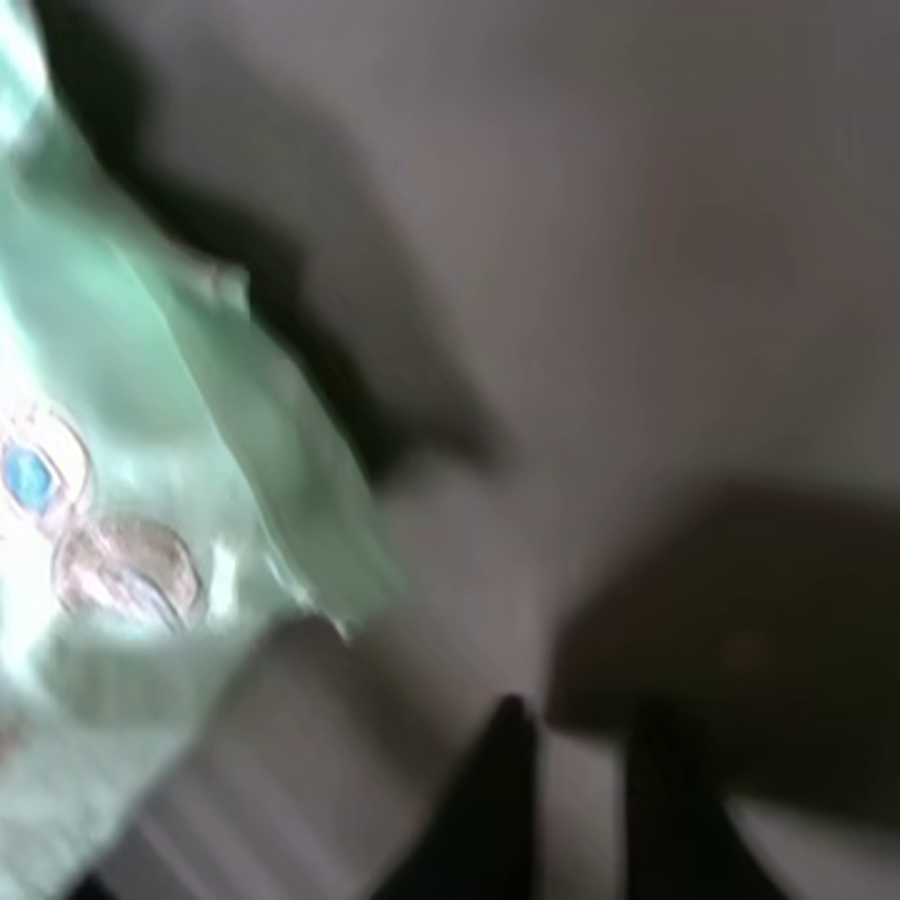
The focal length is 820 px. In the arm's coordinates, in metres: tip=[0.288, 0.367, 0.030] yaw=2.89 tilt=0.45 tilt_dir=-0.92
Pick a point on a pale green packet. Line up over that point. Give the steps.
Pale green packet: pixel (73, 496)
Going straight down, the gripper lands at: (582, 717)
Gap right in the image: about -0.044 m
Gap up in the image: about 0.030 m
Image right, in the arm's axes = (cos(yaw), sin(yaw)) = (cos(2.89), sin(2.89)) = (-0.969, 0.249)
Image up, in the arm's axes = (-sin(yaw), cos(yaw)) = (-0.249, -0.969)
Move = gap right * image right + gap up * image up = -0.044 * (-0.969, 0.249) + 0.030 * (-0.249, -0.969) = (0.035, -0.040) m
New position = tip + move = (0.288, 0.367) + (0.035, -0.040) = (0.323, 0.327) m
Distance to move = sqrt(0.035^2 + (-0.040)^2) = 0.053 m
Lined up to begin with (within 0.02 m)? 0.053 >= 0.02, so no
